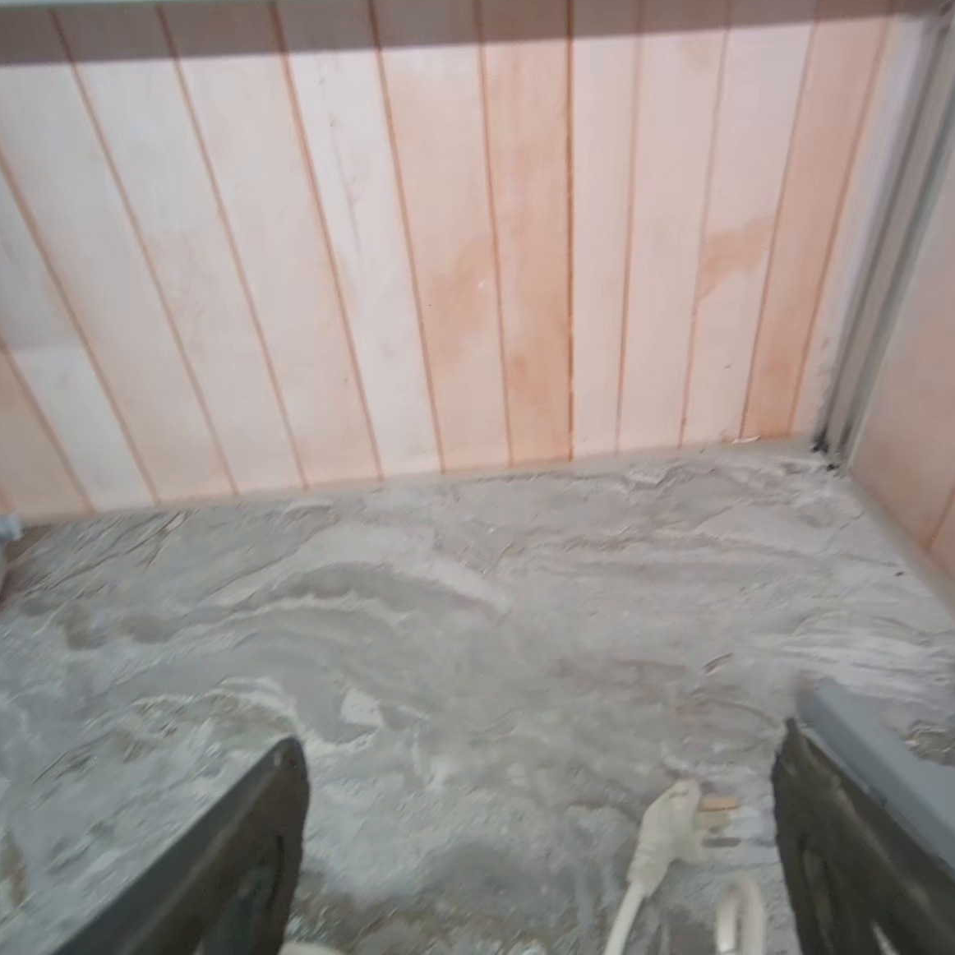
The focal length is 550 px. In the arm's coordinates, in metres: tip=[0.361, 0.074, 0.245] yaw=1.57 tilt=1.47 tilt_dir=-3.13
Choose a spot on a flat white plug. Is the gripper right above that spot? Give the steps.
Flat white plug: pixel (672, 823)
Spot straight below the gripper: below the picture
Offset right in the picture ≈ 0.052 m
Offset up in the picture ≈ 0.096 m
Picture right, in the arm's axes = (cos(yaw), sin(yaw)) = (cos(1.57), sin(1.57)) = (0.001, 1.000)
Picture up, in the arm's axes = (-sin(yaw), cos(yaw)) = (-1.000, 0.001)
Move = offset right × picture right + offset up × picture up = 0.052 × (0.001, 1.000) + 0.096 × (-1.000, 0.001) = (-0.096, 0.052) m
New position = tip + move = (0.361, 0.074) + (-0.096, 0.052) = (0.265, 0.126) m
Distance to move = √((-0.096)² + 0.052²) = 0.109 m
Lined up (within 0.02 m)? 0.109 ≥ 0.02, so no
